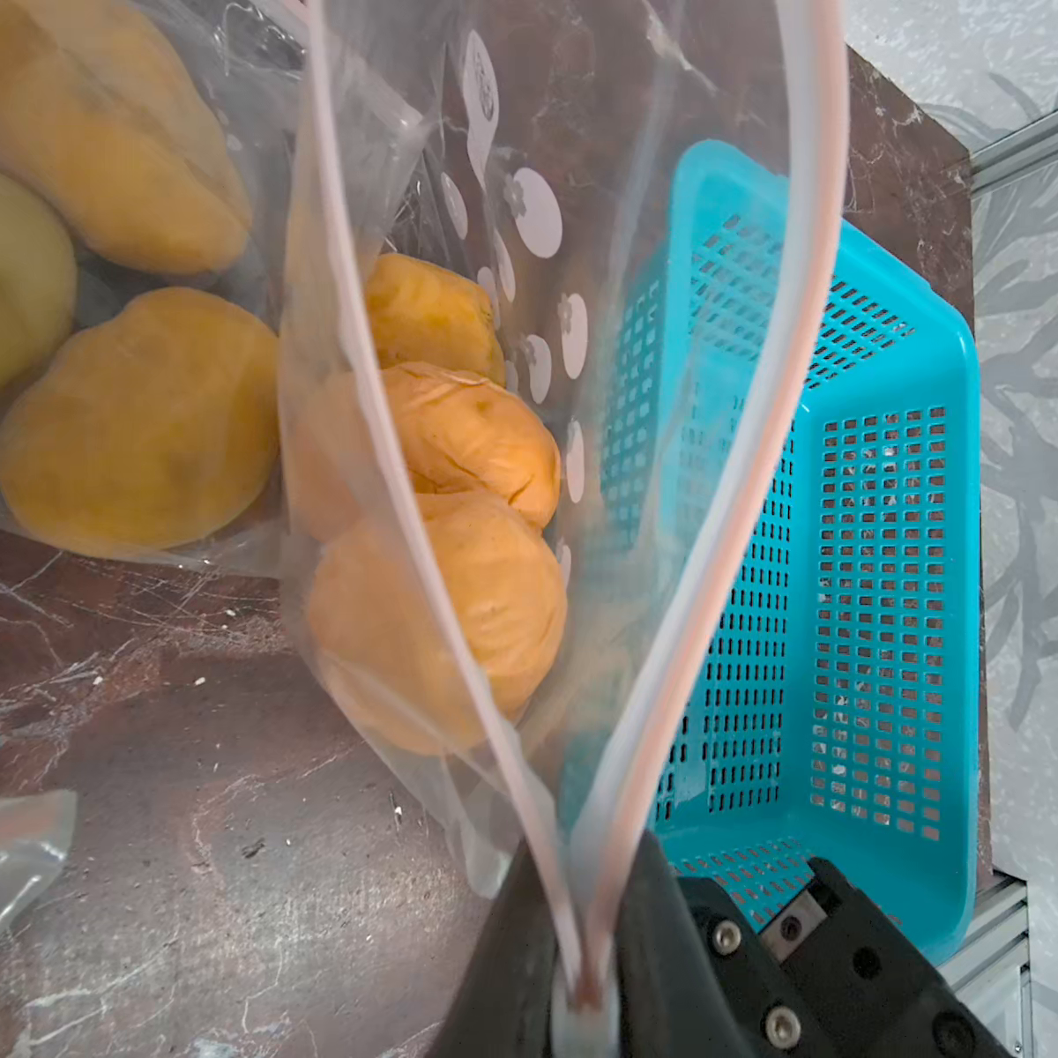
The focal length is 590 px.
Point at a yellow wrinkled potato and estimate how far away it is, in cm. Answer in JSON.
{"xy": [66, 82], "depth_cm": 16.6}
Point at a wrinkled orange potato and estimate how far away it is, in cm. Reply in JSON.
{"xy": [137, 443], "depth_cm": 17.2}
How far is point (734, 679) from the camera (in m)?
0.39
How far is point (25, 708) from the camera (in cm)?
19.8
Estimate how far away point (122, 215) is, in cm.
18.0
